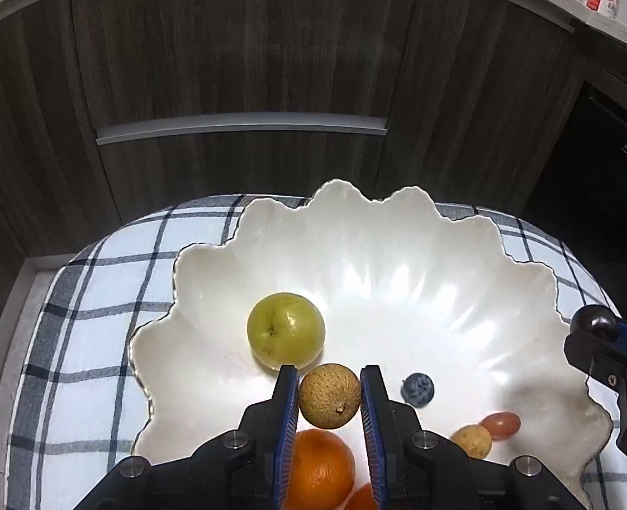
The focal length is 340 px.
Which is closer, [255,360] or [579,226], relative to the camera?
[255,360]

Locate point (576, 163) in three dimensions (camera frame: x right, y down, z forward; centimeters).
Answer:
(55.2, -21.3, 55.4)

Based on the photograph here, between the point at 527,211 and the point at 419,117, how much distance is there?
1.250 ft

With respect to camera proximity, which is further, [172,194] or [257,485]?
[172,194]

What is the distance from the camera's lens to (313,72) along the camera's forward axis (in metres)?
0.55

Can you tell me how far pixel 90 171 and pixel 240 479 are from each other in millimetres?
761

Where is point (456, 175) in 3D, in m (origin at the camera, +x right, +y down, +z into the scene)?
(0.327, -0.189, 0.732)

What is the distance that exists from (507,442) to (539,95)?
0.71 meters

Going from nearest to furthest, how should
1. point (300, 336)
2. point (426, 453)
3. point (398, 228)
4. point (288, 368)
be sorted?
point (426, 453) < point (288, 368) < point (300, 336) < point (398, 228)

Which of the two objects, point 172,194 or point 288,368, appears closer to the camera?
point 288,368

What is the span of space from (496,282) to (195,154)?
589 millimetres

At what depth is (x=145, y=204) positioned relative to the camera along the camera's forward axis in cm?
70.4

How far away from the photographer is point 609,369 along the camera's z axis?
10.0 centimetres

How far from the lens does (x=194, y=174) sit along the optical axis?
0.67 meters

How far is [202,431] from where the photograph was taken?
0.16 meters

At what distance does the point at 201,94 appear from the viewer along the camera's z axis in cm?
54.9

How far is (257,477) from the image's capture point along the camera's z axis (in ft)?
0.20

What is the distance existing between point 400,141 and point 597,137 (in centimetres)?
42.2

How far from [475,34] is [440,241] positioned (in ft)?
1.63

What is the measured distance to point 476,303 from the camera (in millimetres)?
244

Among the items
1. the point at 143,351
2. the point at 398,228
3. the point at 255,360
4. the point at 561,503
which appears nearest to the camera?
the point at 561,503

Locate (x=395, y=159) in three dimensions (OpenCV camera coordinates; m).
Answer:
(0.171, -0.205, 0.693)

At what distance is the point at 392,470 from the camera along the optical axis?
6.2 centimetres
